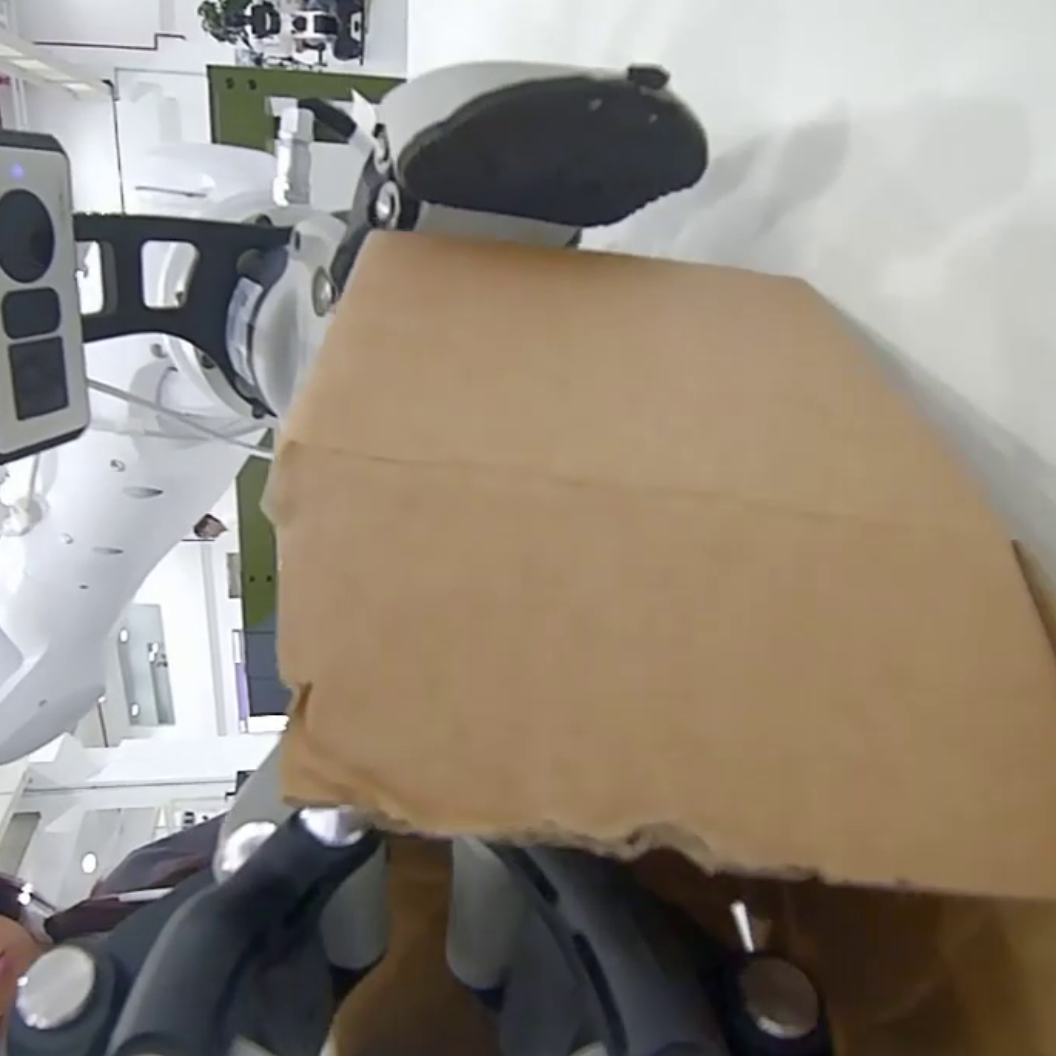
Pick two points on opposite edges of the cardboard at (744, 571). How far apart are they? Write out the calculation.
Real span ≈ 7.8 cm
Edges: (269, 515), (1031, 605)
Apparent span = sqrt((1031 - 269)^2 + (605 - 515)^2) = 767 px
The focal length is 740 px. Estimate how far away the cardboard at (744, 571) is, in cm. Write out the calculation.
Distance = focal length * real span / apparent span = 740 * 7.8 / 767 = 7.5 cm
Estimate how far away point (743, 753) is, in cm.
6.3
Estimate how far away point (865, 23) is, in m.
0.105
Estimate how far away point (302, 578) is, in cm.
6.7
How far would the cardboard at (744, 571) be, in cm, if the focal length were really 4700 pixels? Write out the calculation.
Distance = focal length * real span / apparent span = 4700 * 7.8 / 767 = 47.8 cm
